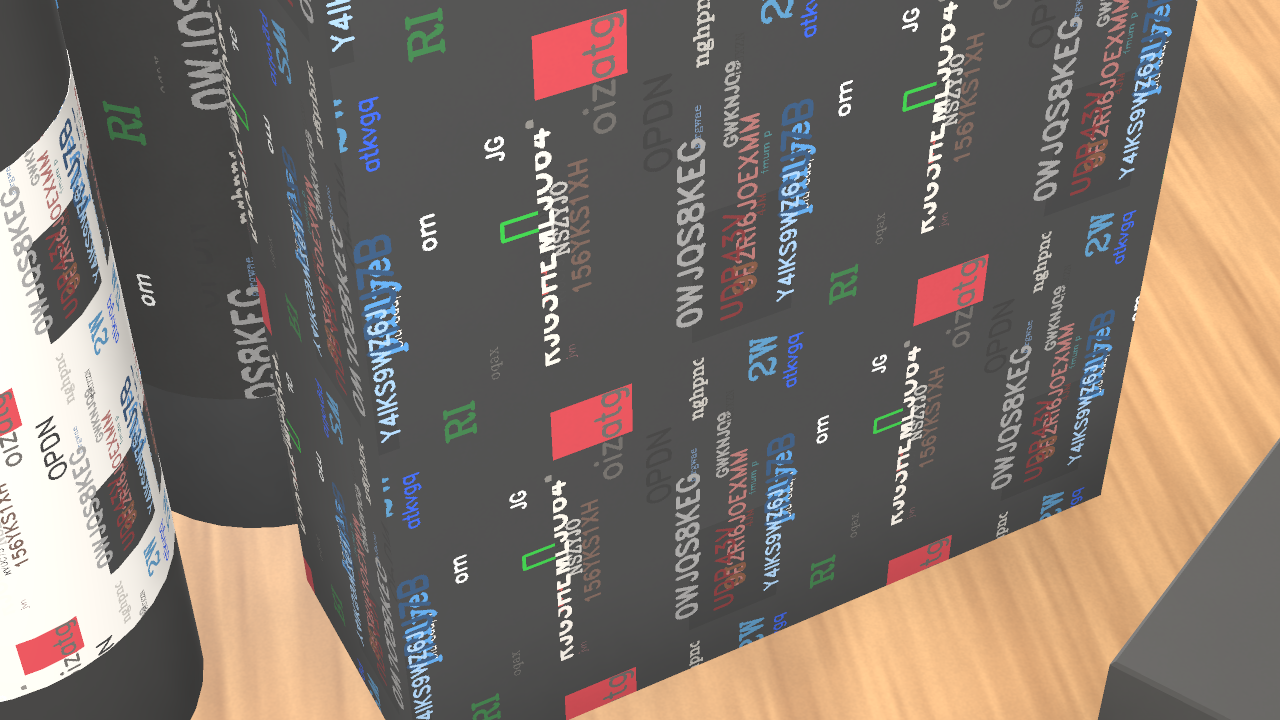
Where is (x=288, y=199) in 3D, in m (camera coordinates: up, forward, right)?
(0.028, 0.356, -0.061)

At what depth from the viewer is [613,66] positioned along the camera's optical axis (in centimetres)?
33.1

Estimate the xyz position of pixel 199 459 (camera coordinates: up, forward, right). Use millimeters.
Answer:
(-22, 460, -98)

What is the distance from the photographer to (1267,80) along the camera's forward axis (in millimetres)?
607

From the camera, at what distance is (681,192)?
0.35 metres

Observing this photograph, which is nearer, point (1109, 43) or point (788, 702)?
point (1109, 43)

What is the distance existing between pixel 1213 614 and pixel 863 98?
0.14m

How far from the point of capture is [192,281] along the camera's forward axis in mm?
425

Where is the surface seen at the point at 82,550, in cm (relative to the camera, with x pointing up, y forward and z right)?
(-3.5, 37.5, -10.1)

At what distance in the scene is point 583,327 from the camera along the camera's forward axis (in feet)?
1.19

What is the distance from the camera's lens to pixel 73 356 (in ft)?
1.16

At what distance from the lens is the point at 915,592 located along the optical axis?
456mm

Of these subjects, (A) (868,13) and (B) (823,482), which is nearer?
(A) (868,13)

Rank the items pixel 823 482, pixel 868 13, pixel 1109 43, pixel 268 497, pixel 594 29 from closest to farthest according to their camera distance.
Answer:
pixel 594 29, pixel 868 13, pixel 1109 43, pixel 823 482, pixel 268 497

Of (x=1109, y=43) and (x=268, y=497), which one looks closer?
(x=1109, y=43)

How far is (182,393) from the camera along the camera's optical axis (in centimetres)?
44.7

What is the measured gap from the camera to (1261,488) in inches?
17.46

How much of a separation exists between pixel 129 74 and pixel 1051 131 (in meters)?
0.18

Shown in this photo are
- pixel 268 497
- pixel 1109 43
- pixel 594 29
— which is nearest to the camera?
pixel 594 29

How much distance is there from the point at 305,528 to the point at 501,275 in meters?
0.12

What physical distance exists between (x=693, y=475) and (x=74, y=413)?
0.386 feet

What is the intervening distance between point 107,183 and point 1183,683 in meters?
0.23
